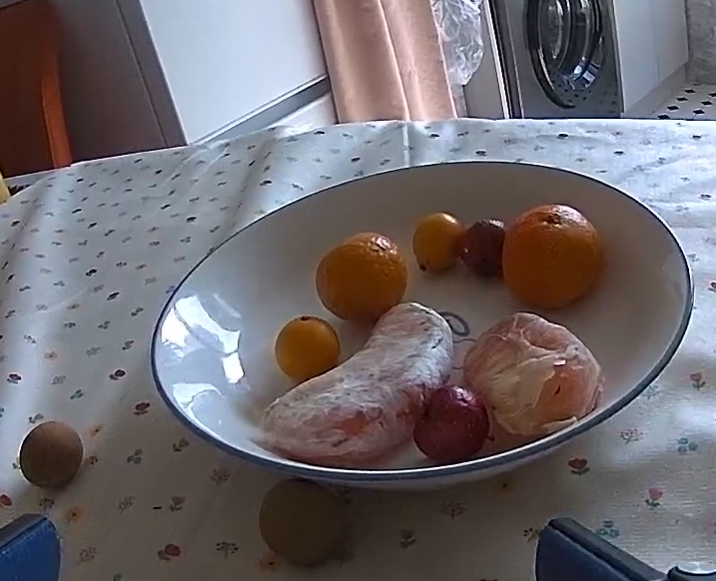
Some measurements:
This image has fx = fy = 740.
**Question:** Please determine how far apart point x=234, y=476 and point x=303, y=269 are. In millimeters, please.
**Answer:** 116 millimeters

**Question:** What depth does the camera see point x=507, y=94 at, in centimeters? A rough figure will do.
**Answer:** 168 centimeters

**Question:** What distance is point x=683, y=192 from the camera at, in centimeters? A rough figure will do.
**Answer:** 37 centimeters

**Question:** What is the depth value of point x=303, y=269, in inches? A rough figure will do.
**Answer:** 14 inches

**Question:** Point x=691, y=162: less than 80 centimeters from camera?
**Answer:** yes

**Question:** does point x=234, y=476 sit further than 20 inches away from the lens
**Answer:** no

